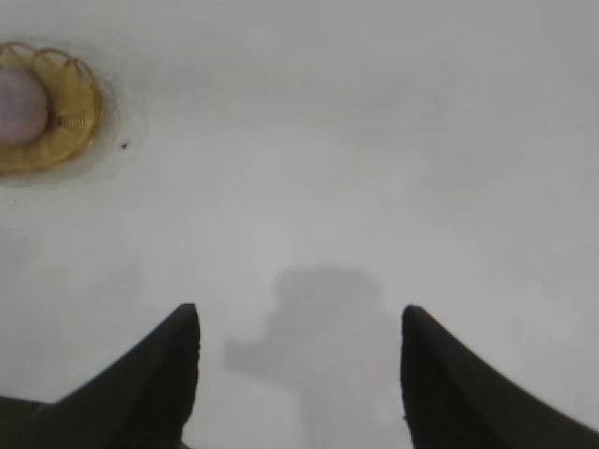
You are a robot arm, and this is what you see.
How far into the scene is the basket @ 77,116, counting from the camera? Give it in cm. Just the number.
43.3
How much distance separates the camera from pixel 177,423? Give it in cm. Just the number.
10.2
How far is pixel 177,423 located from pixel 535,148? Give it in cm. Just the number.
41.9
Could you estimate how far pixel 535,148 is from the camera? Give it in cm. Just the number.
43.3
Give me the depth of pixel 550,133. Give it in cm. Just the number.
43.6
